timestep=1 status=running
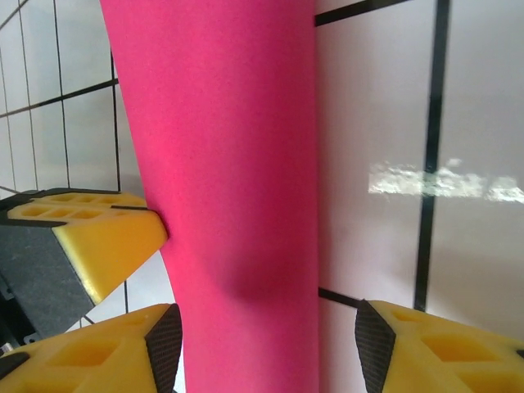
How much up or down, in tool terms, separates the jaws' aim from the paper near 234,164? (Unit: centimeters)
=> 3.5 up
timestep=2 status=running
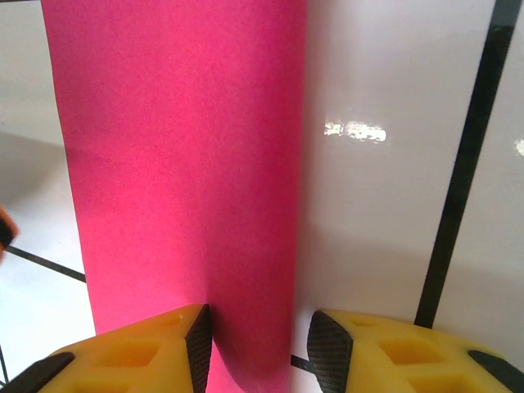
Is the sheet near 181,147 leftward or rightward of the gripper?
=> left
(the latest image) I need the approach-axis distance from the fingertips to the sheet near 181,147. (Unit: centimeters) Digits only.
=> 1.1
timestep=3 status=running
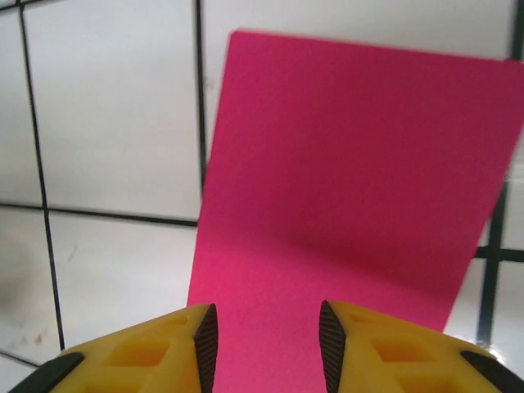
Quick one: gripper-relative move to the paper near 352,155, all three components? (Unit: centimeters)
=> 2.8 to the right / 3.8 up / 3.4 forward
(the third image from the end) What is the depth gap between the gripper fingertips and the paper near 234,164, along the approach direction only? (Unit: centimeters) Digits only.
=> 3.3
